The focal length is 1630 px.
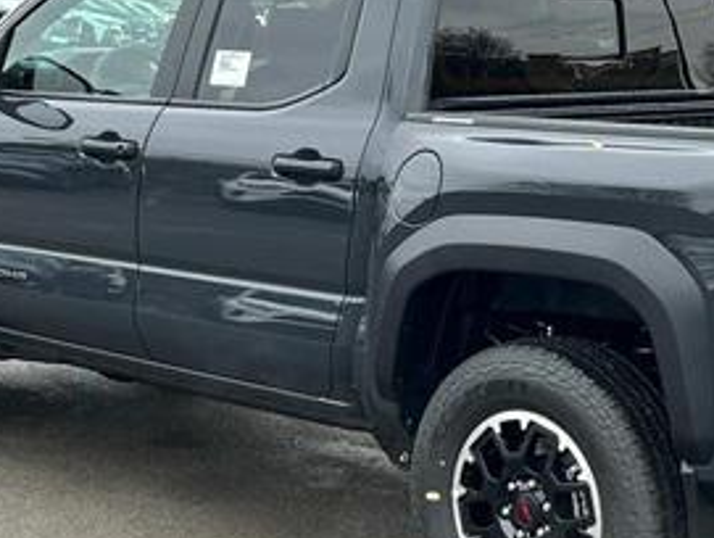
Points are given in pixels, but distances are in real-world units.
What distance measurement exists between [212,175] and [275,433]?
1.86 m

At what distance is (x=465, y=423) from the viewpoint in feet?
13.8

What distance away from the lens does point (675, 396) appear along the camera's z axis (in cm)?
377

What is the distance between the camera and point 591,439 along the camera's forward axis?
3922mm

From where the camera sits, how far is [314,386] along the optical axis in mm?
4643

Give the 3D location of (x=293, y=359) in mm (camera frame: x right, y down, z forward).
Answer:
(-177, 257, 4664)

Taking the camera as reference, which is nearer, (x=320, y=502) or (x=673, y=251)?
(x=673, y=251)

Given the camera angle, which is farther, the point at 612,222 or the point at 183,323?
the point at 183,323

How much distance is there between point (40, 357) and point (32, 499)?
0.48 meters

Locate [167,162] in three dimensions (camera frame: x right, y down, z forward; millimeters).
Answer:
(-569, -323, 4997)

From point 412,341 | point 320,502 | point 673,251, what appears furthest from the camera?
point 320,502

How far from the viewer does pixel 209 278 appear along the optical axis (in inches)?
192

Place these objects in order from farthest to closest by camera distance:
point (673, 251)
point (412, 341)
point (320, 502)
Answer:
1. point (320, 502)
2. point (412, 341)
3. point (673, 251)

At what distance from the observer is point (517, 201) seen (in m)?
4.06

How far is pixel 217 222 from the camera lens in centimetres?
484

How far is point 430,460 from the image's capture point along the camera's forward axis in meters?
4.29

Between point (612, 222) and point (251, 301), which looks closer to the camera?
point (612, 222)

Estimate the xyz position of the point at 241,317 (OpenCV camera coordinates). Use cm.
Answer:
(-33, 14, 479)

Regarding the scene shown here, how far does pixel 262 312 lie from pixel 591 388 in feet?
3.81

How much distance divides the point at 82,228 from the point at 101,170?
208 millimetres

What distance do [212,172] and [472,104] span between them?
0.81 meters

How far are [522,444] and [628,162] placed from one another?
0.78 meters

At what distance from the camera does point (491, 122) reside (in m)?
4.23
